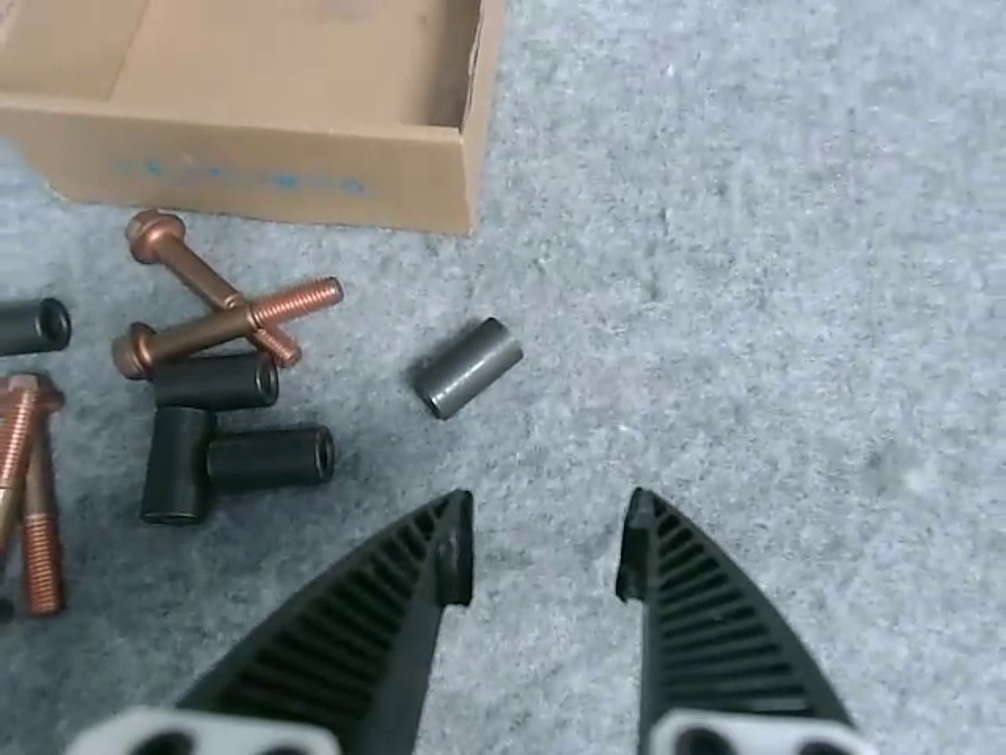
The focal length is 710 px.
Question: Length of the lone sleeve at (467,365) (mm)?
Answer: Around 35 mm long.

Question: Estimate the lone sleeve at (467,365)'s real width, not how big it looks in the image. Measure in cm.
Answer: It measures about 1.7 cm.

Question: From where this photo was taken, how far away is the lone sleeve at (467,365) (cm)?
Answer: Looks like 22.4 cm.

